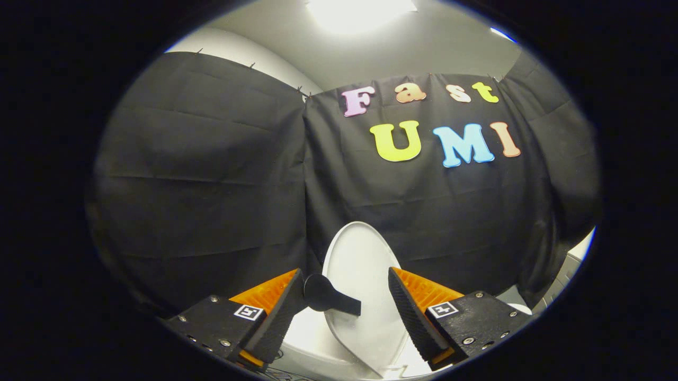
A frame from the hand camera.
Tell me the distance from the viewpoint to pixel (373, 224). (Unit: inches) Roughly 39.4 inches
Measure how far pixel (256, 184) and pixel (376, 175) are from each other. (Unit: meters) Roughly 0.672 meters
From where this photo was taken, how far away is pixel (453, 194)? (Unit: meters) Roughly 0.859 meters
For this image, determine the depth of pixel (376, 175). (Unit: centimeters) Roughly 100.8 centimeters
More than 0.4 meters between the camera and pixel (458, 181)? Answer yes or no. Yes
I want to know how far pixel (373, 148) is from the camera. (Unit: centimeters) Roughly 102.9 centimeters
